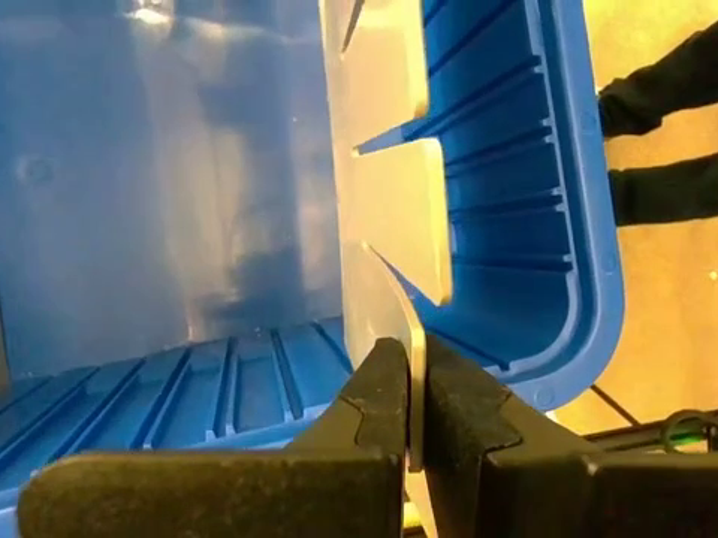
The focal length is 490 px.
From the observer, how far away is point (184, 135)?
30.1cm

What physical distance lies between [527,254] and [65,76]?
0.280m

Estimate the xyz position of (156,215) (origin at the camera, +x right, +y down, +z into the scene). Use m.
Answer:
(-0.124, -0.032, 0.298)

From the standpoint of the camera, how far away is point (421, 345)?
87 millimetres

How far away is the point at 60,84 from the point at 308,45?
151mm

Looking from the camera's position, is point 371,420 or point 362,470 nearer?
point 362,470

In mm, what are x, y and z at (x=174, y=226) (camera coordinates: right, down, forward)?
(-114, -26, 301)

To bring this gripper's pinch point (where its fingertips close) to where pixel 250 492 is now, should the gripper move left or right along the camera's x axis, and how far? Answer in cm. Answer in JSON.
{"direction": "left", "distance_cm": 2.0}

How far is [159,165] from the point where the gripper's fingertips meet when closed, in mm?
246

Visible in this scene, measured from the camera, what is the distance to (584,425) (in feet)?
4.209

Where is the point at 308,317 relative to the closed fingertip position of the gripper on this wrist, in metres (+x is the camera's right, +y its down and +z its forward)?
(-0.045, 0.012, 0.213)

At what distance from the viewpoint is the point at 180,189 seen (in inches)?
11.84

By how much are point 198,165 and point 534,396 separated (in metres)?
0.235

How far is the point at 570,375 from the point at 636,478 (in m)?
0.166

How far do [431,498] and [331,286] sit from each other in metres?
0.243

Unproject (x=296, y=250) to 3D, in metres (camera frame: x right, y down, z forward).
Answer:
(-0.041, -0.012, 0.320)

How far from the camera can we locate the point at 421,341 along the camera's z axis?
0.088 metres

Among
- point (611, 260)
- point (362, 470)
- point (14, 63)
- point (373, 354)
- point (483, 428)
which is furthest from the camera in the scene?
point (14, 63)

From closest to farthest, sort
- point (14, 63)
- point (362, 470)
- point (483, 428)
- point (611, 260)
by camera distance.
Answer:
1. point (362, 470)
2. point (483, 428)
3. point (611, 260)
4. point (14, 63)

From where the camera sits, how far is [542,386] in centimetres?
18.4

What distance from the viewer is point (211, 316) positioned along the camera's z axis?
31.0cm

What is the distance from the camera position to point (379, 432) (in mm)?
62

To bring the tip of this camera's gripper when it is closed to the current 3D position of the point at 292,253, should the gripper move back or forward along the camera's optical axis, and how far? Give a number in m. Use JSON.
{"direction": "forward", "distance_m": 0.210}

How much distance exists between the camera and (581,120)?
18.7 cm

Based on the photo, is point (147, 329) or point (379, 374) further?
point (147, 329)

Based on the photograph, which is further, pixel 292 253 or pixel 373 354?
pixel 292 253

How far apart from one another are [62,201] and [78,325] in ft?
0.244
